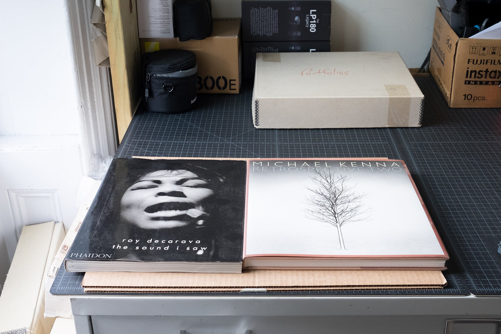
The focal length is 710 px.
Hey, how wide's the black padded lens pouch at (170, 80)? 12.1 cm
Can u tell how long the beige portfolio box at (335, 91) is 38.9 cm
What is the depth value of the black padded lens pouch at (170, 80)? 169.2 cm
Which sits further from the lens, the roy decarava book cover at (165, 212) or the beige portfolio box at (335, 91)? The beige portfolio box
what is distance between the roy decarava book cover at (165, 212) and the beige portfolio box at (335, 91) 56.9 cm
